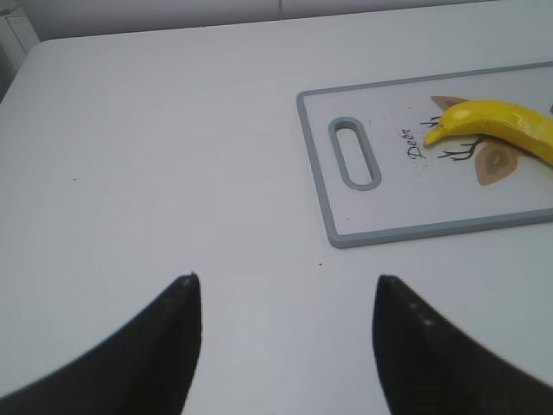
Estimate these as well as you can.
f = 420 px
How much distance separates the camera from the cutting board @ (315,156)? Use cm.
The cutting board @ (315,156) sits about 46.6 cm away.
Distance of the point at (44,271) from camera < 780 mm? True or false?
true
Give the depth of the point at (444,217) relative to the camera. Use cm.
It's 40.5 cm away.
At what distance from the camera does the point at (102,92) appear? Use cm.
Close to 57.3 cm.
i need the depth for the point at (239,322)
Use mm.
I'd say 356 mm.
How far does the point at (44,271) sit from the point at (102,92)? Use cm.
Straight line: 27.2 cm.
